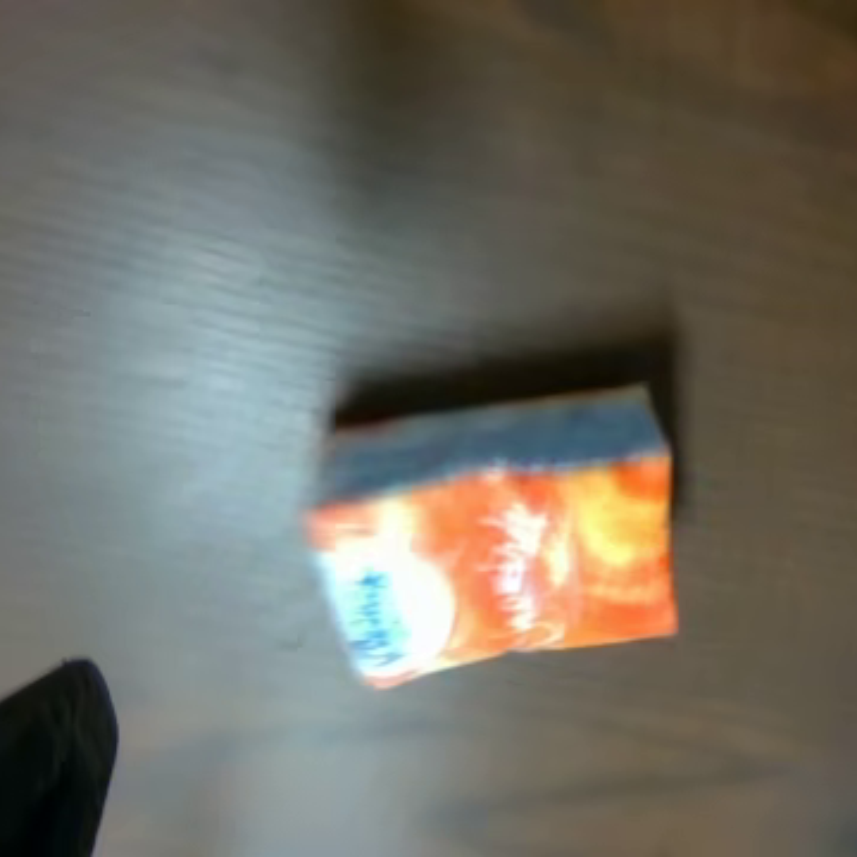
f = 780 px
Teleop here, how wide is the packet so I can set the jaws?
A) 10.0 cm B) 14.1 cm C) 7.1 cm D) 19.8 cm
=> C)
